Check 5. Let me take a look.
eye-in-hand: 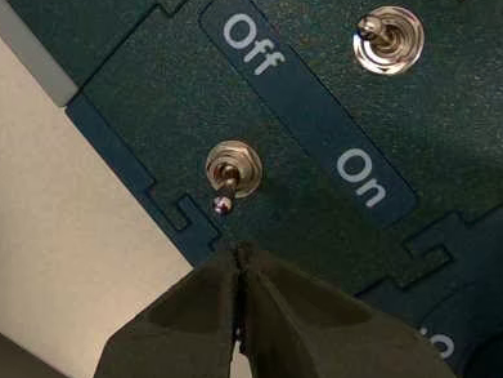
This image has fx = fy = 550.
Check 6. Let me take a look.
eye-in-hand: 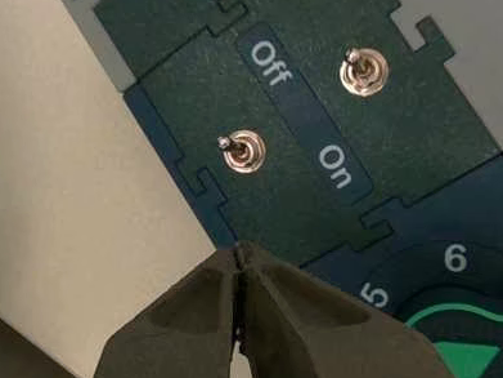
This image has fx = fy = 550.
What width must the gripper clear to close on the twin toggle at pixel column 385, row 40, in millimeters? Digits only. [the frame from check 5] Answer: 18
